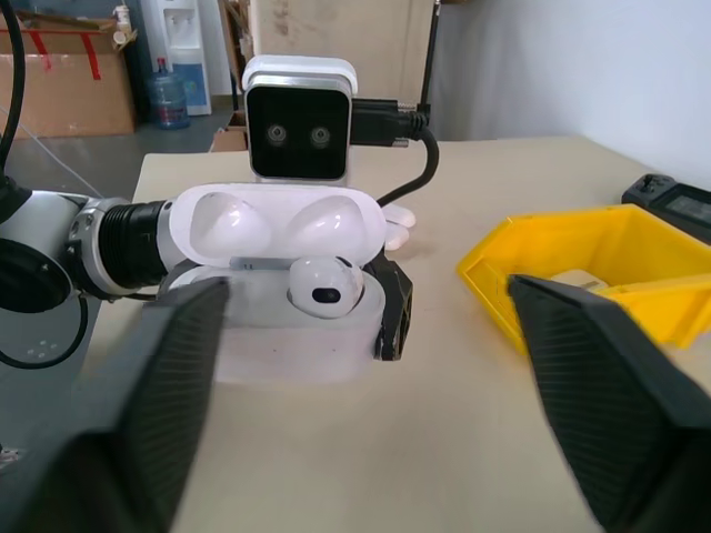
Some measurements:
Input: Width across the white earbud at (324, 283), please.
Output: I'd say 22 millimeters.
